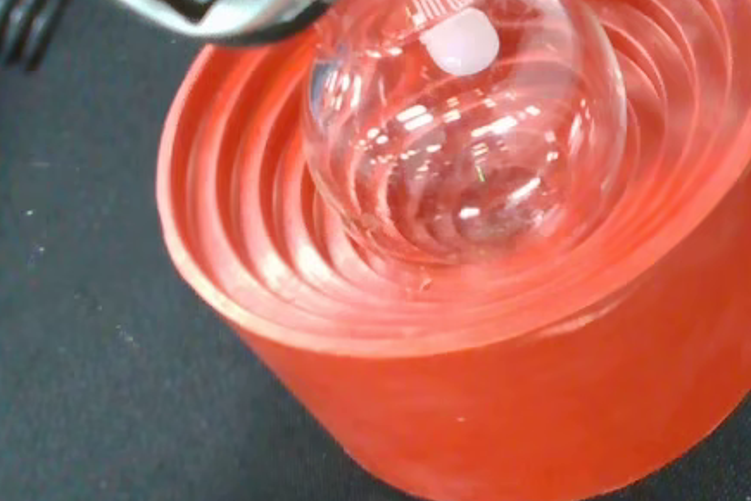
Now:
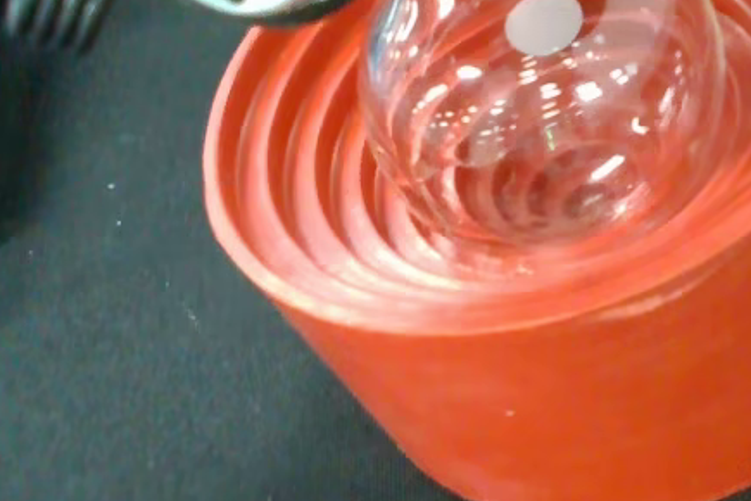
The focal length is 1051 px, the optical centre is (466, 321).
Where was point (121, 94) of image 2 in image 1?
[30, 120]
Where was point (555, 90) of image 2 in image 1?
[477, 127]
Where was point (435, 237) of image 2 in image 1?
[372, 258]
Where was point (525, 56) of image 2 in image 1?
[450, 98]
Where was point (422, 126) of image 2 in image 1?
[362, 164]
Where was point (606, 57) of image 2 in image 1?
[521, 96]
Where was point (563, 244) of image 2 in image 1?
[489, 261]
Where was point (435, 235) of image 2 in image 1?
[372, 256]
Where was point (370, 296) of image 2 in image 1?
[327, 321]
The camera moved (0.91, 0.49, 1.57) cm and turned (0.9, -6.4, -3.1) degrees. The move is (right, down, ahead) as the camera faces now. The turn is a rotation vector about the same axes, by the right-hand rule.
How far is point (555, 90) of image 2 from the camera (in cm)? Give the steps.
Same point in image 1: (477, 127)
Lens distortion: small
With the camera's turn undone = (477, 127) rotated by (-0.9, 6.4, 3.1) degrees = (605, 147)
Disparity in y = 147 - 90 = 57 px
Pixels from centre = 147 - 321 = -174 px
Depth = (focal length * move down - pixels from centre * move ahead) / disparity = (1051 * 0.49 - (-174) * 1.57) / 57 = (514.99 - (-273.18)) / 57 = 788.17 / 57 = 13.8 cm
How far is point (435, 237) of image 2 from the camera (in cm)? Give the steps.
Same point in image 1: (372, 258)
Lens distortion: small
With the camera's turn undone = (372, 258) rotated by (-0.9, 6.4, 3.1) degrees = (493, 273)
Disparity in x = 493 - 435 = 58 px
Pixels from centre = 493 - 466 = 27 px
Depth = (focal length * move right - pixels from centre * move ahead) / disparity = (1051 * 0.91 - 27 * 1.57) / 58 = (956.41 - 42.39) / 58 = 914.02 / 58 = 15.8 cm
